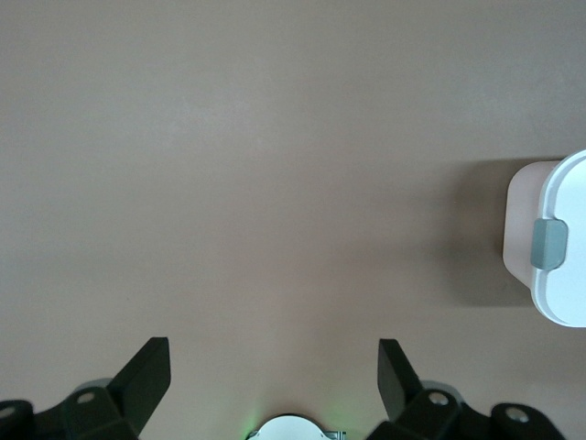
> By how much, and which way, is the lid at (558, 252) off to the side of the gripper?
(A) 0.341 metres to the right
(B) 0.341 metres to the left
(A)
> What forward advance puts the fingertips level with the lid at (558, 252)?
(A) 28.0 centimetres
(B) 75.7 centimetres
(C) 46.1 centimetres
(A)
